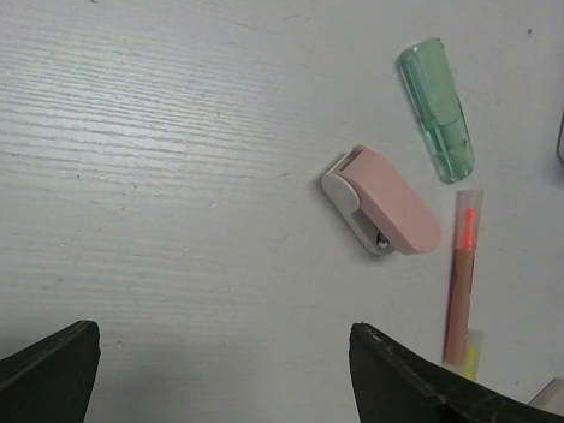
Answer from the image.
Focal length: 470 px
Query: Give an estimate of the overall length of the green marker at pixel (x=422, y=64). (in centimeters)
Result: 8 cm
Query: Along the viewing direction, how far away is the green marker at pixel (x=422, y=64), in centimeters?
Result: 27 cm
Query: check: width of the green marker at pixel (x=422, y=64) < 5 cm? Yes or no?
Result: Yes
